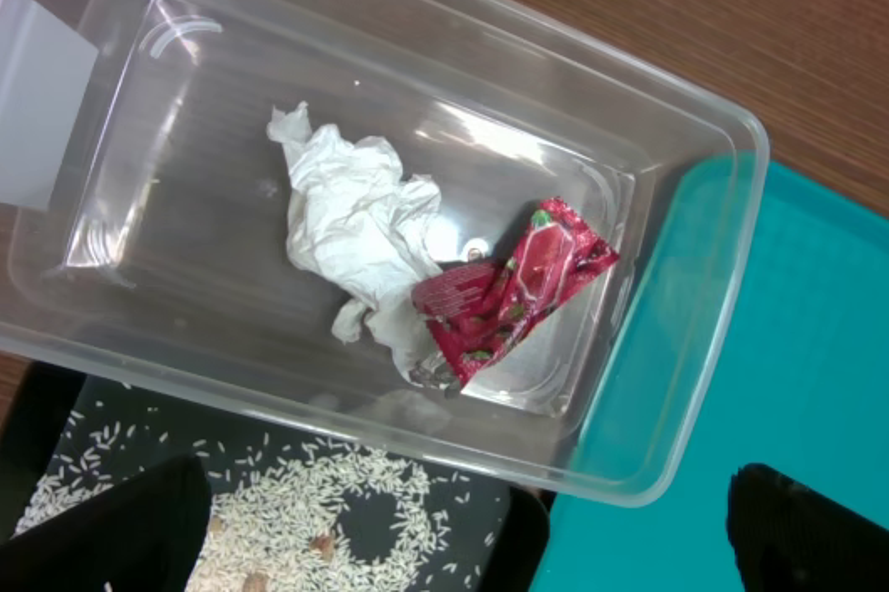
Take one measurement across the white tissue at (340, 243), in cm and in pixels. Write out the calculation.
Real span ≈ 7.1 cm
Endpoints: (287, 252), (426, 230)
Span in pixels = √((426 − 287)² + (252 − 230)²) = 141 px
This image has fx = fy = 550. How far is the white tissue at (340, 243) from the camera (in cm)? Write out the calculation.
Depth = focal length × real span ÷ span in pixels = 550 × 7.1 ÷ 141 = 27.7 cm
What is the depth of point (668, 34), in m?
0.35
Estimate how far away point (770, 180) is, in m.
0.36
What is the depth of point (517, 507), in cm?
33.3
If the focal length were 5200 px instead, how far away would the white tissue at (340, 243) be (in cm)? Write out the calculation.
Depth = focal length × real span ÷ span in pixels = 5200 × 7.1 ÷ 141 = 261.8 cm
